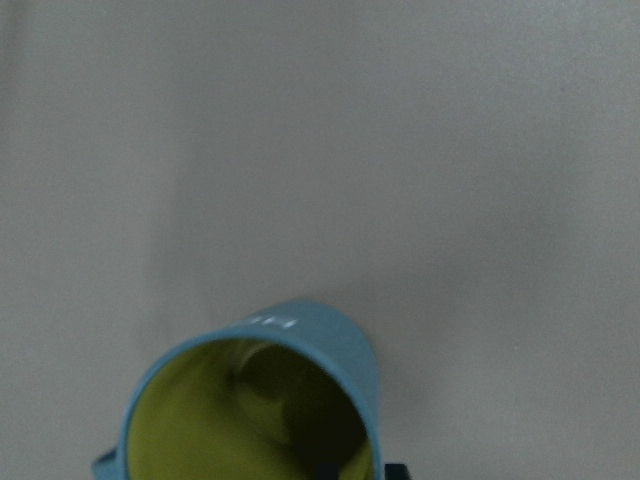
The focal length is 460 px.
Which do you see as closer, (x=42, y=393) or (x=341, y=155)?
(x=341, y=155)

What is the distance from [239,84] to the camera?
0.24m

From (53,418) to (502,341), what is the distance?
246mm

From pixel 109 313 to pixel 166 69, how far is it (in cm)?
13.7

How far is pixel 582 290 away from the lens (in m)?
0.22

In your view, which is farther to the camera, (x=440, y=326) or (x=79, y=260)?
(x=79, y=260)

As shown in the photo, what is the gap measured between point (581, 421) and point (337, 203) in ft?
0.51

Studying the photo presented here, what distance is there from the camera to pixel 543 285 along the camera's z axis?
0.22m

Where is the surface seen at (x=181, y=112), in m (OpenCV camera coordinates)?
(-0.076, -0.068, 0.250)

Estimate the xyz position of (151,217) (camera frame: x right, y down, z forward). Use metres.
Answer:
(-0.092, -0.011, 0.252)

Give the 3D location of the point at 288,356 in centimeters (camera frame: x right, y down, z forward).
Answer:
(-1.6, 5.7, 22.5)

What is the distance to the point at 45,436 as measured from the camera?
10.24 inches

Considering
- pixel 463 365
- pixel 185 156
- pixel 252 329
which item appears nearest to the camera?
pixel 252 329

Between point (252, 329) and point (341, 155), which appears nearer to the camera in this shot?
point (252, 329)

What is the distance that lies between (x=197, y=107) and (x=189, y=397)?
149 millimetres

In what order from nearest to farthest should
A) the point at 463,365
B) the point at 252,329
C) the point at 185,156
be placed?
the point at 252,329, the point at 463,365, the point at 185,156

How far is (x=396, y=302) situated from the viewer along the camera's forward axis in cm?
23.1

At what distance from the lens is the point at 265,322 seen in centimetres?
18.3

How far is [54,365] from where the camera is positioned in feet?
0.85

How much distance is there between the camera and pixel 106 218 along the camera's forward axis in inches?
10.08

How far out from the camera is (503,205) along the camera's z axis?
0.22 metres

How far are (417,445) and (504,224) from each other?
117 mm

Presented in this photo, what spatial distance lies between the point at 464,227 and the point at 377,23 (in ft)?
0.37
